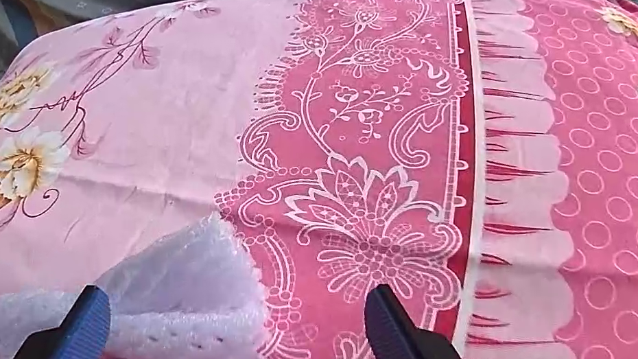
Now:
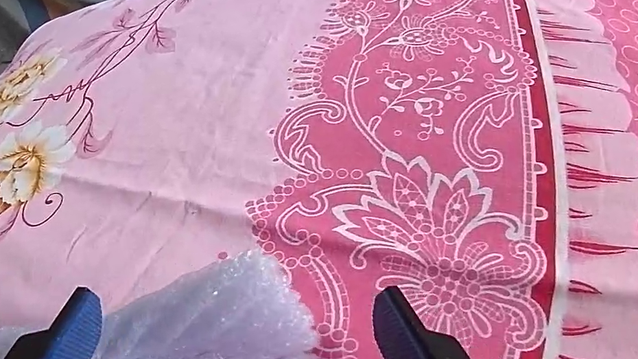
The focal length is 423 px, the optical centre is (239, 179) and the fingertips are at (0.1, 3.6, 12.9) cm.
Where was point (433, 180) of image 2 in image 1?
[369, 175]
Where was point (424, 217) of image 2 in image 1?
[360, 204]
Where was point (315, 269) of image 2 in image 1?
[268, 245]
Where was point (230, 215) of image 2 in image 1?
[201, 203]
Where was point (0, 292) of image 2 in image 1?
[2, 274]
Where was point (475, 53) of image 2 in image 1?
[415, 70]
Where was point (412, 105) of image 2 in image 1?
[356, 115]
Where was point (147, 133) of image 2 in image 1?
[134, 138]
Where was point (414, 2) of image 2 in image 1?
[367, 26]
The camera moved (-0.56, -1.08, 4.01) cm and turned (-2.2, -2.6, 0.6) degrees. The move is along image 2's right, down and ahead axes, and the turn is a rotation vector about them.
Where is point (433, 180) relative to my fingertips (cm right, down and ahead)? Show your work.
In image 1: (369, 175)
Lens distortion: too large to triangulate
Depth ≈ 15.9 cm
Right of the camera ≈ 7.9 cm
Down from the camera ≈ 0.0 cm
From the fingertips = (right, down, depth) - fingertips = (7.9, 0.0, 15.9) - (0.1, 3.6, 12.9) = (7.8, -3.6, 3.0) cm
Between the fingers? no
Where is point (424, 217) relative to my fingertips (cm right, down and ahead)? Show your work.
In image 1: (360, 204)
Lens distortion: too large to triangulate
Depth ≈ 15.2 cm
Right of the camera ≈ 7.2 cm
Down from the camera ≈ 1.5 cm
From the fingertips = (right, down, depth) - fingertips = (7.2, 1.5, 15.2) - (0.1, 3.6, 12.9) = (7.1, -2.1, 2.3) cm
Between the fingers? no
